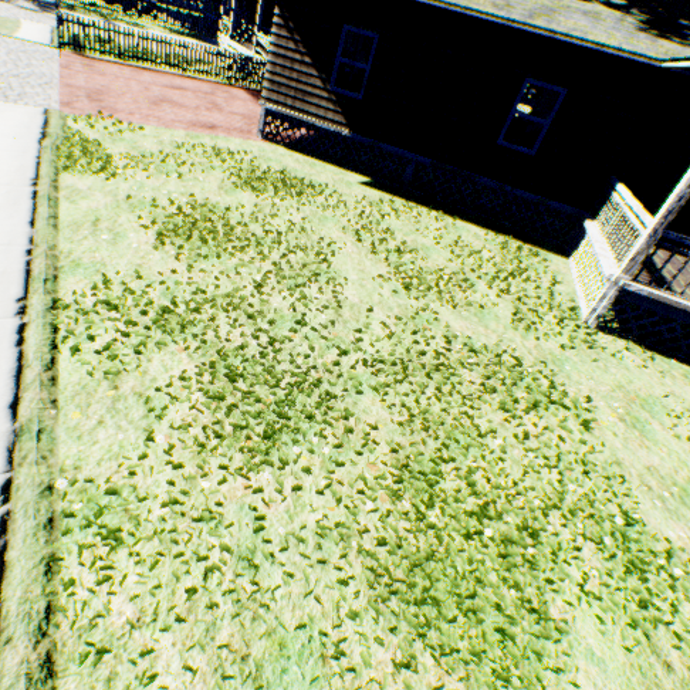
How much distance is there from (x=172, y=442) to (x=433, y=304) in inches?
217

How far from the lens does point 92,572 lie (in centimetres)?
319

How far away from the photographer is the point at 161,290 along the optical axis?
634cm

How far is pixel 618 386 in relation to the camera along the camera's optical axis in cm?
785

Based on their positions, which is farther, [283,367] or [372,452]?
[283,367]

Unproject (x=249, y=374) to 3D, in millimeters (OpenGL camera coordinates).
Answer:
(-1175, -360, -5424)

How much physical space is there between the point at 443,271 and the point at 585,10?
7.48 m

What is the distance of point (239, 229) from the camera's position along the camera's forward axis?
8.77 meters

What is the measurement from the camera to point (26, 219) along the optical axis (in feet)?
21.9

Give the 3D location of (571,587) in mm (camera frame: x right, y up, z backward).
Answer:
(2084, -2257, -4399)

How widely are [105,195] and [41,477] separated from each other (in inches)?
257

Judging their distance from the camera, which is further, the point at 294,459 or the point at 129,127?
the point at 129,127

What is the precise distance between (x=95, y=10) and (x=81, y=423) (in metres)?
41.7

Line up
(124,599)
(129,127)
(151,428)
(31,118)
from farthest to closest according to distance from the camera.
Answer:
(129,127), (31,118), (151,428), (124,599)

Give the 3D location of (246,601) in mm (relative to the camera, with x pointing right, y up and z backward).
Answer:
(-759, -1960, -3380)

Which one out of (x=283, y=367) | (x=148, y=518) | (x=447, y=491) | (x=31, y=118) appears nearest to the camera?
(x=148, y=518)

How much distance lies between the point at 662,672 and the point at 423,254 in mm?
7932

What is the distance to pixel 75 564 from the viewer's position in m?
3.20

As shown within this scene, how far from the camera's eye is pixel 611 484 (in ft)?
18.6

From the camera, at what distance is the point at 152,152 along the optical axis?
35.1 feet

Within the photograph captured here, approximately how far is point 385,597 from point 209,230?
6846 millimetres

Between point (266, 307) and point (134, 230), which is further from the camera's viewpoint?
point (134, 230)

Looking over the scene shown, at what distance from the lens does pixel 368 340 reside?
6.86 m
